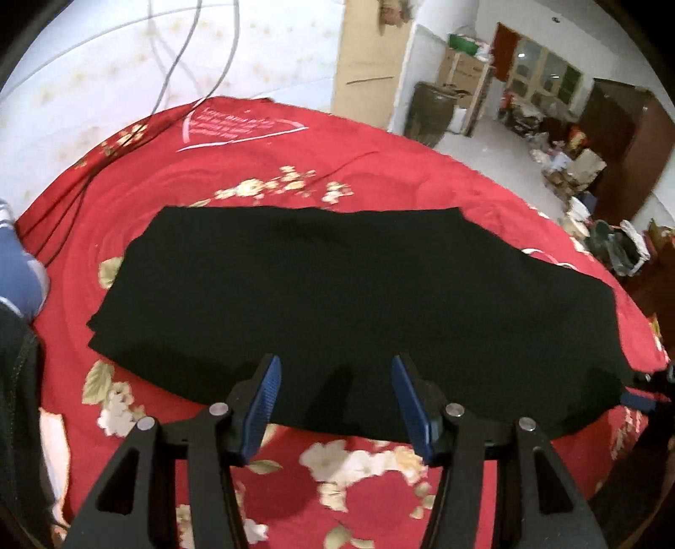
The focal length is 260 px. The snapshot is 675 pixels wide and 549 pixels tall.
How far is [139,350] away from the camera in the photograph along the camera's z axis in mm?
150

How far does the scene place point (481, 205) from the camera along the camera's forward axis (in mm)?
302

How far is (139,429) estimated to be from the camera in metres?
0.06

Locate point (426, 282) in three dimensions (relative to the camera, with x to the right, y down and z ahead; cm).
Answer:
(7.7, -0.6, 20.6)

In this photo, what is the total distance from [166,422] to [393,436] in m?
0.15

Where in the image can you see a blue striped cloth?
(17, 270)

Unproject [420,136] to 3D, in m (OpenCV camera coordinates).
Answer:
(0.652, -1.142, 1.611)

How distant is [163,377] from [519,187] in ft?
8.20

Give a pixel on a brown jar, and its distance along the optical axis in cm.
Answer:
(430,114), 143.6 cm

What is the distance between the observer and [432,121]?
1.48 metres

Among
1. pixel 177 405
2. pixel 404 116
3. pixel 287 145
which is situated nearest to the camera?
pixel 177 405

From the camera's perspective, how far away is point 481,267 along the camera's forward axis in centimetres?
22.1

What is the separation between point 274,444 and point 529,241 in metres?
0.37

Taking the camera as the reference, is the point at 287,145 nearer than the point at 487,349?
No

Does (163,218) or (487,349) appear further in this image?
(163,218)

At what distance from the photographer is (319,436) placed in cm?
14.5

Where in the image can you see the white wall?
[106, 85]

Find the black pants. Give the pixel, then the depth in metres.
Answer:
(346,296), 0.193 metres

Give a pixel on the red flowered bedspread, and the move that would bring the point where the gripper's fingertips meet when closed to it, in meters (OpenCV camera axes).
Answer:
(295,161), offset (-0.046, -0.196, 0.163)

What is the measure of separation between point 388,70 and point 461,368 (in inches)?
58.22

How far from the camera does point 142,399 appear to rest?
0.445ft

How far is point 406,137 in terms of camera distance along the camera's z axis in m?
1.70
